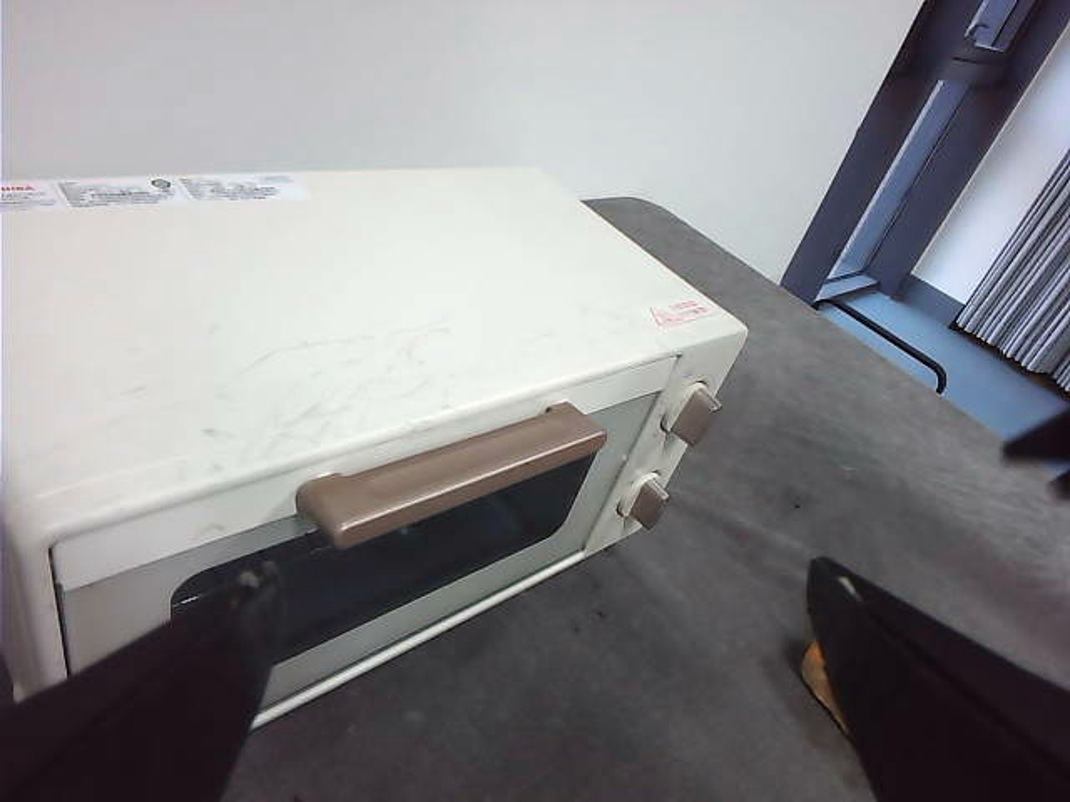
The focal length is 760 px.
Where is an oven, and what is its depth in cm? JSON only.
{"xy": [335, 353], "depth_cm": 31.2}
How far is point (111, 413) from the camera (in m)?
0.26
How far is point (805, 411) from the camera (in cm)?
81.0
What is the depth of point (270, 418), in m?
0.27
